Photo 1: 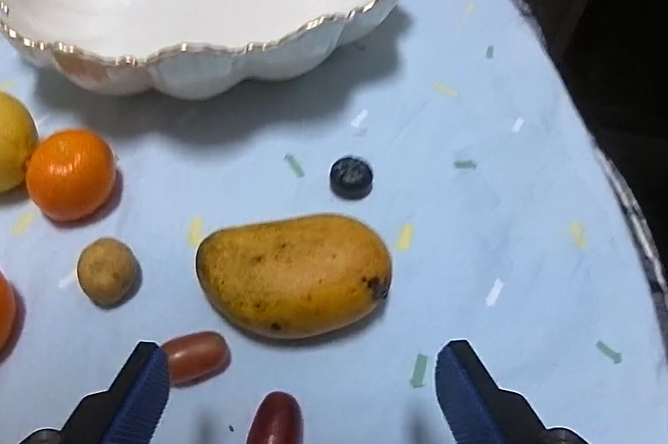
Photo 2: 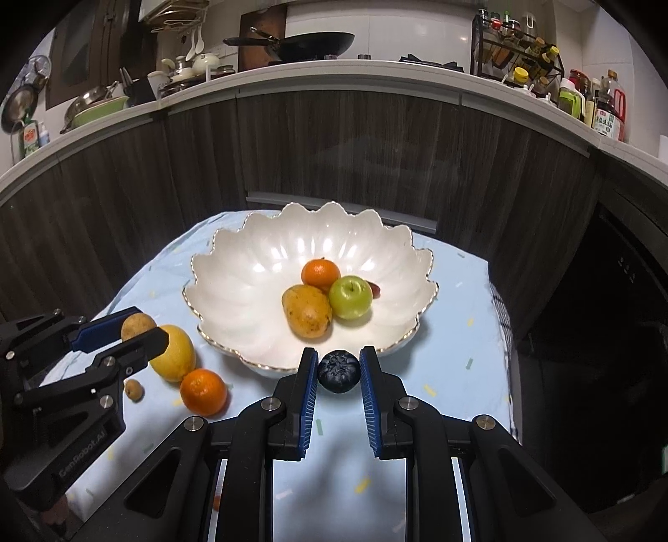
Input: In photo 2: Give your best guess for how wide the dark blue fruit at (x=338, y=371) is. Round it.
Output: 2 cm
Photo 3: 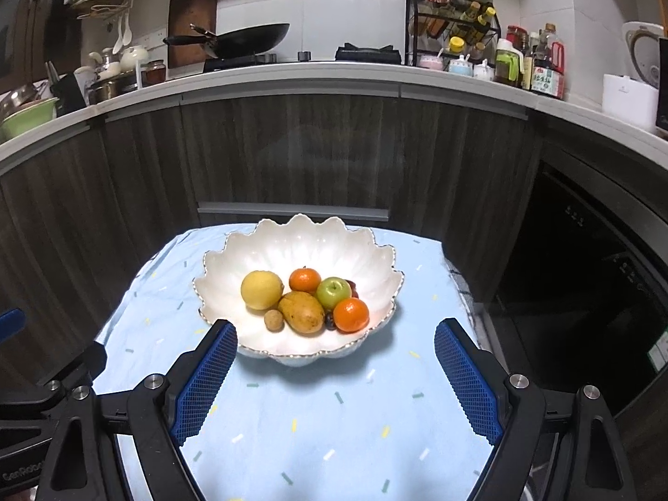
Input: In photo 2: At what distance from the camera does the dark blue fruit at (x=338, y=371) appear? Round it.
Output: 11 cm
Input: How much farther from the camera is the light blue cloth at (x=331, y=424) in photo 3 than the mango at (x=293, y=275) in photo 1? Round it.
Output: 10 cm
